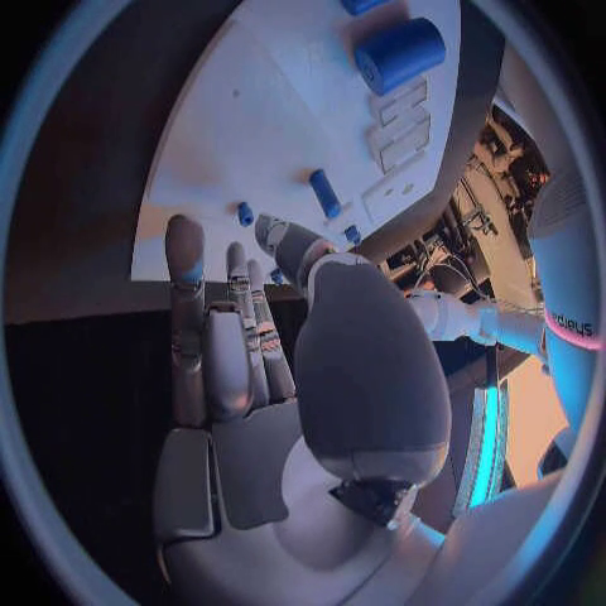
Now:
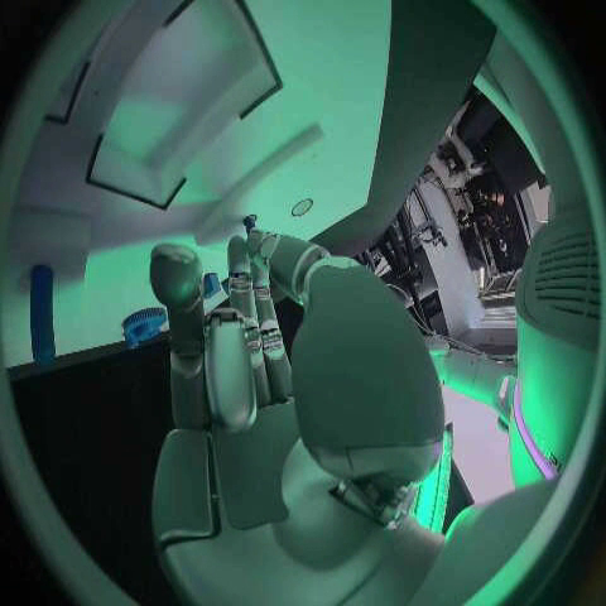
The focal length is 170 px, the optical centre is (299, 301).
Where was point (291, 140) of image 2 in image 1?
[413, 156]
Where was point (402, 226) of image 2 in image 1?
[455, 213]
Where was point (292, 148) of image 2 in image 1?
[413, 160]
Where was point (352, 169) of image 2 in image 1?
[430, 168]
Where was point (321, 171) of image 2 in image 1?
[419, 170]
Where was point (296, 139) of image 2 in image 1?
[415, 156]
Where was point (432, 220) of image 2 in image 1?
[480, 207]
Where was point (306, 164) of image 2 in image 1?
[415, 167]
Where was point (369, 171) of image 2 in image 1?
[437, 168]
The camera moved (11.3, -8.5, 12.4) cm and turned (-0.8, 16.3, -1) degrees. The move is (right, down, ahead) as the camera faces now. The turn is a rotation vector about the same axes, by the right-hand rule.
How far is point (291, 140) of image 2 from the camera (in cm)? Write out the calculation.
In image 1: (413, 156)
Lens distortion: too large to triangulate
Depth by eye ≈ 8.5 cm
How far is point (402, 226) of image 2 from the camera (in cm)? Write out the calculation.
In image 1: (455, 213)
Lens distortion: too large to triangulate
Depth by eye ≈ 51.5 cm
